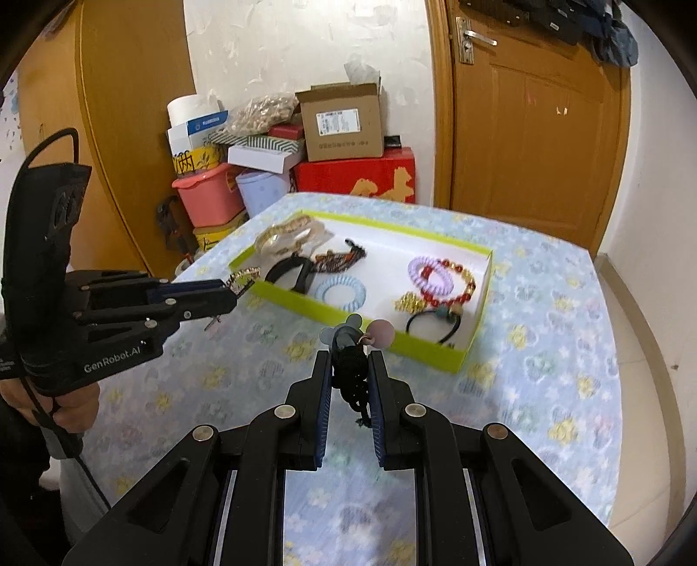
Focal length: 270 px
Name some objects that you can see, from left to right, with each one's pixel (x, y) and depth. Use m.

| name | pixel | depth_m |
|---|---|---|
| white shallow box | [272, 161] | 0.714 |
| red box | [291, 131] | 0.698 |
| brown cardboard box | [340, 121] | 0.696 |
| light blue coil bracelet | [360, 290] | 0.288 |
| white shallow box | [390, 248] | 0.340 |
| red box | [392, 176] | 0.791 |
| gold hair claw | [410, 302] | 0.266 |
| purple coil bracelet | [444, 290] | 0.265 |
| black cord bracelet | [454, 315] | 0.234 |
| red beaded bracelet | [465, 297] | 0.256 |

